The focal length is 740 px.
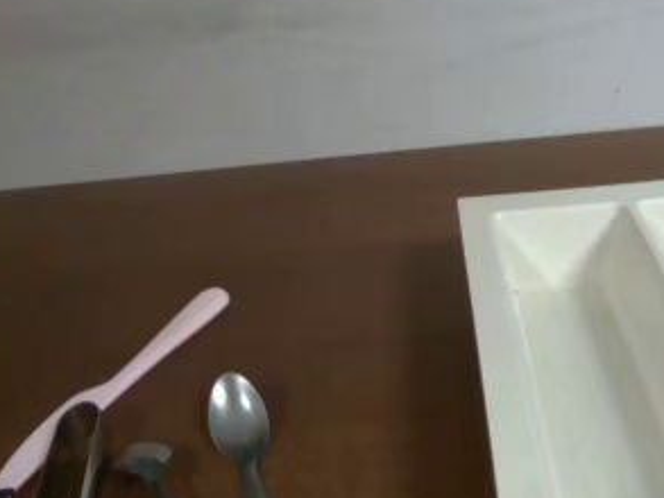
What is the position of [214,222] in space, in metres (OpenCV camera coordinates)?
(-0.087, -0.019, 0.554)

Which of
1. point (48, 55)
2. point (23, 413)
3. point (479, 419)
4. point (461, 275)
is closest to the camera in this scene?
point (479, 419)

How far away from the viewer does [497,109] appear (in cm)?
59.0

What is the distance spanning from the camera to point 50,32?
600 mm

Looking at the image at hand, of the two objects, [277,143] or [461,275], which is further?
[277,143]

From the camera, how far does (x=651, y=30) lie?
545 millimetres

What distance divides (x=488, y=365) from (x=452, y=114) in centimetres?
34.2

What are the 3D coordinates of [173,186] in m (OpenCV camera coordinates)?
(-0.131, -0.052, 0.624)

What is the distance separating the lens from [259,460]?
338mm

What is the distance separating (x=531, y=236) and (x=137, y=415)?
230 millimetres

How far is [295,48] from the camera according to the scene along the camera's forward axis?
583 mm

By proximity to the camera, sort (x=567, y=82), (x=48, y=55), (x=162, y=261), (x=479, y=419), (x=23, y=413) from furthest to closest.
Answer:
(x=48, y=55) > (x=567, y=82) > (x=162, y=261) > (x=23, y=413) > (x=479, y=419)

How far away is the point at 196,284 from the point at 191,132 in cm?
19.2

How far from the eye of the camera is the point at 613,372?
0.35 metres

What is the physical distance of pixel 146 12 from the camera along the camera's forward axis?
58.3 centimetres

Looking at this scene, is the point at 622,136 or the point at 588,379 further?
the point at 622,136

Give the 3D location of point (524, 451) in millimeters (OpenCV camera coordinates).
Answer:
(67, 70, 249)

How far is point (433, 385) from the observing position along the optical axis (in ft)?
1.19

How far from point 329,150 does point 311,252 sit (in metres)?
0.15

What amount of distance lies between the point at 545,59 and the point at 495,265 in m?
0.27

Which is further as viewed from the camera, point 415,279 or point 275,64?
point 275,64

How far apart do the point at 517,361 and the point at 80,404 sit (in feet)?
0.76

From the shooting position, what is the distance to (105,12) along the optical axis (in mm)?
587
